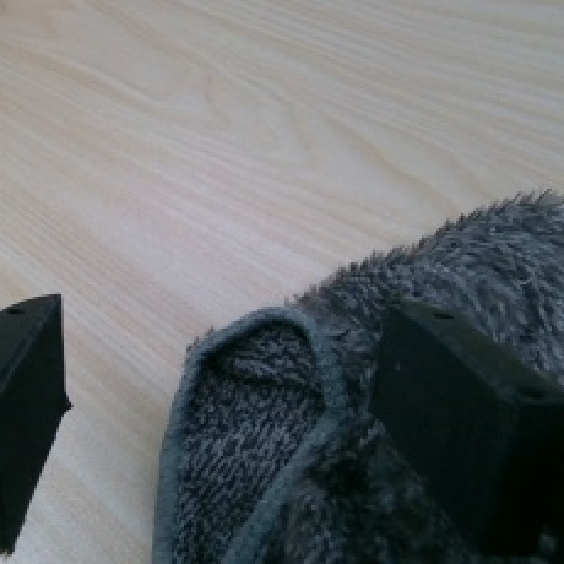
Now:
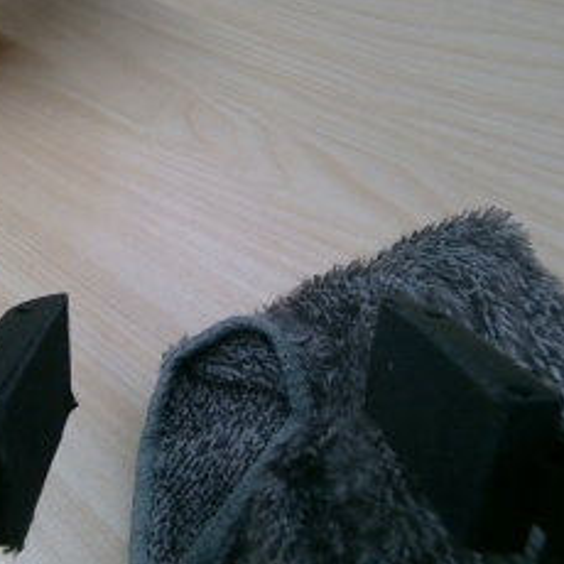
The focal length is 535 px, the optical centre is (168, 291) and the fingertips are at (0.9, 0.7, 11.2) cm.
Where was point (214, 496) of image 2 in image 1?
[242, 500]
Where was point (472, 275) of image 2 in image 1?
[526, 265]
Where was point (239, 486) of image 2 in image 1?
[270, 491]
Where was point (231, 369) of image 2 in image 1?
[261, 363]
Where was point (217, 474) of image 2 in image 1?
[245, 477]
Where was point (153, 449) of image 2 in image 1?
[177, 450]
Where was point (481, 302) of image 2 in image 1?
[536, 295]
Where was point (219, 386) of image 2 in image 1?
[247, 381]
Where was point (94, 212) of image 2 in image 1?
[109, 193]
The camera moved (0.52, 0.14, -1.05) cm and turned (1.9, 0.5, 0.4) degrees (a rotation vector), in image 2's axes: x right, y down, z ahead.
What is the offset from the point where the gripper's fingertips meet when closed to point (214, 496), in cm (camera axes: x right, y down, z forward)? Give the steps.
Same point in image 1: (242, 500)
Lens distortion: small
Without the rotation = (242, 500) rotated by (-1.9, -0.5, -0.4) degrees = (240, 520)
Parallax in x = 240 - 214 = 26 px
Pixels from centre = 240 - 168 = 72 px
Depth = (focal length * move right - pixels from centre * move ahead) / parallax = (535 * 0.52 - 72 * (-1.05)) / 26 = (278.2 - (-75.6)) / 26 = 353.8 / 26 = 13.6 cm
Right of the camera = (x - centre x) * depth / focal length = (214 - 168) * 13.6 / 535 = 1.2 cm
Down from the camera = (y - centre y) * depth / focal length = (496 - 291) * 13.6 / 535 = 5.2 cm
Offset = (right, down, depth) - fingertips = (1.2, 5.2, 13.6) - (0.9, 0.7, 11.2) = (0.3, 4.5, 2.4) cm
Between the fingers? no
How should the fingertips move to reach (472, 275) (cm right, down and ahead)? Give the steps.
Same point in image 1: (526, 265)
Lens distortion: small
Without the rotation = (526, 265) rotated by (-1.9, -0.5, -0.4) degrees = (519, 280)
Parallax in x = 519 - 472 = 47 px
Pixels from centre = 519 - 168 = 351 px
Depth = (focal length * move right - pixels from centre * move ahead) / parallax = (535 * 0.52 - 351 * (-1.05)) / 47 = (278.2 - (-368.55)) / 47 = 646.75 / 47 = 13.8 cm
Right of the camera = (x - centre x) * depth / focal length = (472 - 168) * 13.8 / 535 = 7.8 cm
Down from the camera = (y - centre y) * depth / focal length = (275 - 291) * 13.8 / 535 = -0.4 cm
Offset = (right, down, depth) - fingertips = (7.8, -0.4, 13.8) - (0.9, 0.7, 11.2) = (6.9, -1.1, 2.6) cm
Between the fingers? no
